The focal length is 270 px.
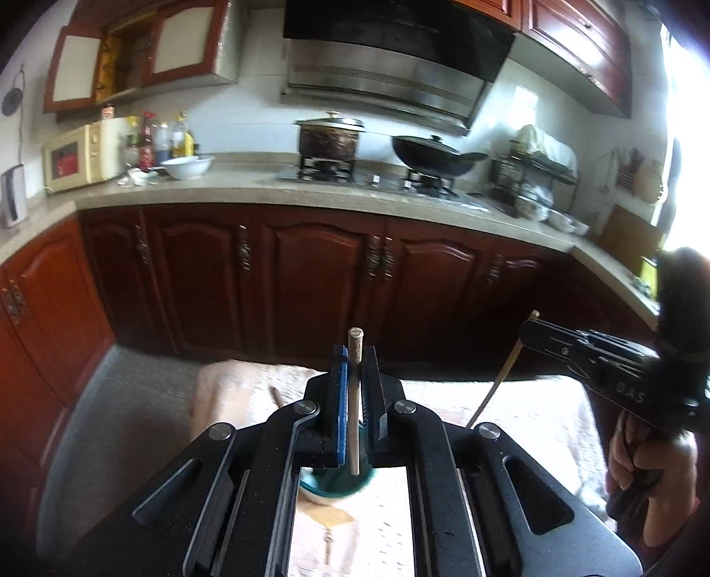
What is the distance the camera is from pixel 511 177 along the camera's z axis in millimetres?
1112

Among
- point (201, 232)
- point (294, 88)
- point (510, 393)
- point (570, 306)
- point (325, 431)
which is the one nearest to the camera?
point (325, 431)

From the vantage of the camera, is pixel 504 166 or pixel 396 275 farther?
pixel 504 166

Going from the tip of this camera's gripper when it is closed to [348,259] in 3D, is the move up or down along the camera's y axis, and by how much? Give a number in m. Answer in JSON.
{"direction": "up", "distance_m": 0.130}

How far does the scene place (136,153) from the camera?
78.8cm

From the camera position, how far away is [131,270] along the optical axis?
0.791m

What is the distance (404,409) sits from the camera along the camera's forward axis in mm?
79

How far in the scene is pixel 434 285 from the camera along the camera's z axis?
3.001 ft

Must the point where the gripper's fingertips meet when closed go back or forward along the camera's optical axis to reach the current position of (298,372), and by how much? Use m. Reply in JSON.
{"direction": "forward", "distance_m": 0.348}

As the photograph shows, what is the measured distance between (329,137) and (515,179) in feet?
3.029

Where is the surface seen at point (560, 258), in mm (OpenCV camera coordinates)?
(863, -134, 883)

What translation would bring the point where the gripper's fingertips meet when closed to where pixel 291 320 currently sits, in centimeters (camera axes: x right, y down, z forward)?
(-21.5, 7.2, 83.5)

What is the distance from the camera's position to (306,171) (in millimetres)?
930

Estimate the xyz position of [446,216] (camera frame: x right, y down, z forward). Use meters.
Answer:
(0.284, -0.220, 0.763)

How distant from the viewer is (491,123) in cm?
107.3

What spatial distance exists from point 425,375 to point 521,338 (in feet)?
3.567

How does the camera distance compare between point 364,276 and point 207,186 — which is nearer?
point 207,186

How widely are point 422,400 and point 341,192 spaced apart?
1.840 ft

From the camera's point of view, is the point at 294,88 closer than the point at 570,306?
No

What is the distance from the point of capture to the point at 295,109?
40.73 inches

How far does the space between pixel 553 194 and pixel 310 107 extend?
1402 mm

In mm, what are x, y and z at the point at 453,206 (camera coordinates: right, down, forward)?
(325, -267, 800)

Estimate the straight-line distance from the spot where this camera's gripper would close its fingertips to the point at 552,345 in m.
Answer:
0.138

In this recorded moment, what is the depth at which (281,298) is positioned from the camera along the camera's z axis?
0.911m

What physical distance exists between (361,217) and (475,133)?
2.926ft

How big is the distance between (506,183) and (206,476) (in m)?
1.514

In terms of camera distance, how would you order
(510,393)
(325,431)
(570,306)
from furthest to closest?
1. (570,306)
2. (510,393)
3. (325,431)
